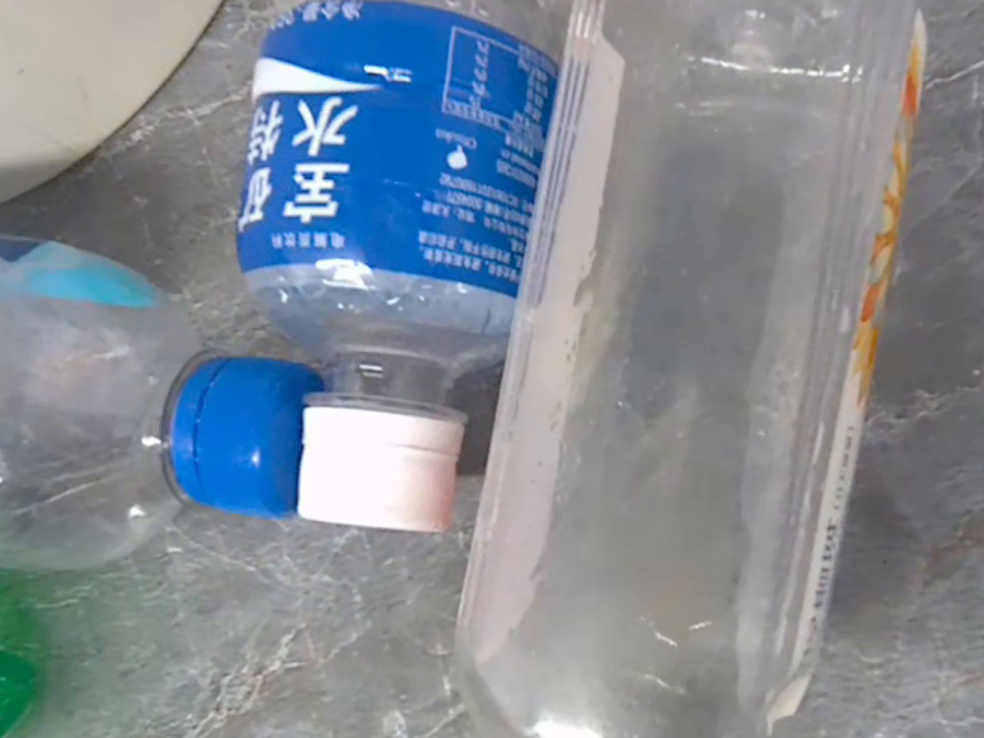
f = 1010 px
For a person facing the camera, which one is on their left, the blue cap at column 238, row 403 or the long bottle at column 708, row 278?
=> The long bottle
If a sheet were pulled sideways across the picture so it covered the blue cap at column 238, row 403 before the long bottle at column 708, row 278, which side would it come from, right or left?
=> Left
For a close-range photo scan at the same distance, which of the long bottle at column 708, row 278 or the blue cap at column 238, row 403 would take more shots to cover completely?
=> The long bottle
